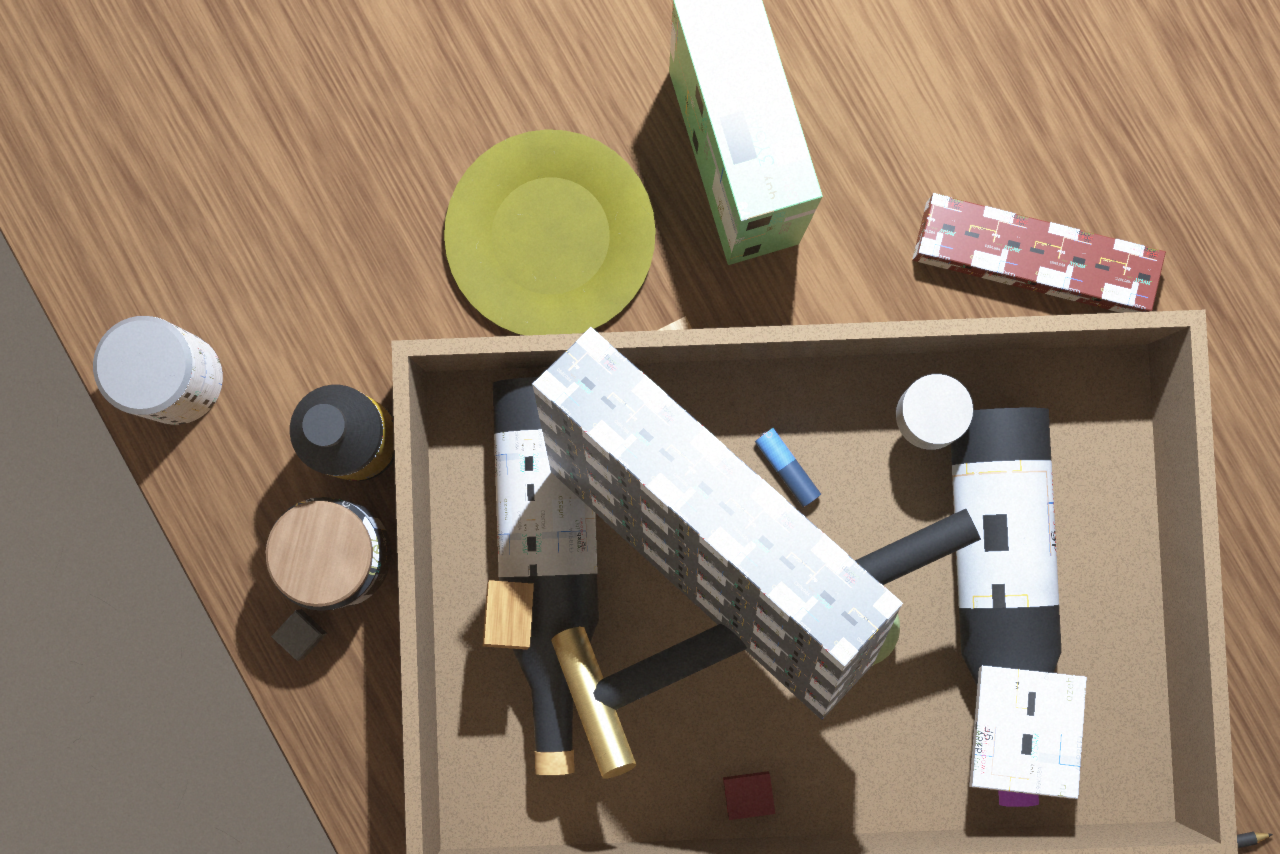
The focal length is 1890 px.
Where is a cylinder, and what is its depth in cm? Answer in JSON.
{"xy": [934, 412], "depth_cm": 141.1}
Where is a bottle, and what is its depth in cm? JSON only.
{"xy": [343, 433], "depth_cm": 134.7}
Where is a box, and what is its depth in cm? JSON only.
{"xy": [742, 125], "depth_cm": 132.1}
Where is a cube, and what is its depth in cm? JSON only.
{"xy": [299, 634], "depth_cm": 146.8}
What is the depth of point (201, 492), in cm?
150.4
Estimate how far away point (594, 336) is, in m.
1.253
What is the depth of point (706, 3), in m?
1.327
